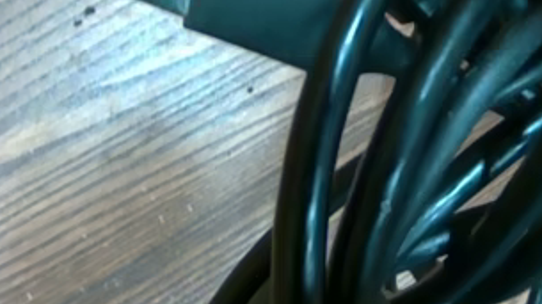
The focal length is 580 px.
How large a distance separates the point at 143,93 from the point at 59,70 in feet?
0.118

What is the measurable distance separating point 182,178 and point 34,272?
0.069 m

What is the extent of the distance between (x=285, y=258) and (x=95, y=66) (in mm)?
205

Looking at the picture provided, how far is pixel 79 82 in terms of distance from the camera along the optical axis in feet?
0.844

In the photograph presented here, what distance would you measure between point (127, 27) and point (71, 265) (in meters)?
0.104

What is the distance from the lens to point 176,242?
263 millimetres

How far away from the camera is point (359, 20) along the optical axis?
7.4 cm

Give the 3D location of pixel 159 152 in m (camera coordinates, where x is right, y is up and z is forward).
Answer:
(-0.048, 0.001, 0.263)

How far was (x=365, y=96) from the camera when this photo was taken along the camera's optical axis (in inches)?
11.14

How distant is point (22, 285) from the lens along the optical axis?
0.824 feet

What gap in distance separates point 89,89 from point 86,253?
0.069 m

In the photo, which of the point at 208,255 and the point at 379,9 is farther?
the point at 208,255

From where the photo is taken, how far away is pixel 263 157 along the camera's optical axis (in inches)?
10.70

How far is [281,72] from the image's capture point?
0.902 ft

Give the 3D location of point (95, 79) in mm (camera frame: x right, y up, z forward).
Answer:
(-76, 32, 259)

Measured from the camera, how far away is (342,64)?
0.242ft

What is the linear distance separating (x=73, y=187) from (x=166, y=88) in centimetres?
5.7

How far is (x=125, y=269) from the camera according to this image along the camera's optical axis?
0.849 feet

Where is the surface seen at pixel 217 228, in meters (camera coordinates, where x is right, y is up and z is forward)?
(-0.023, -0.033, 0.267)
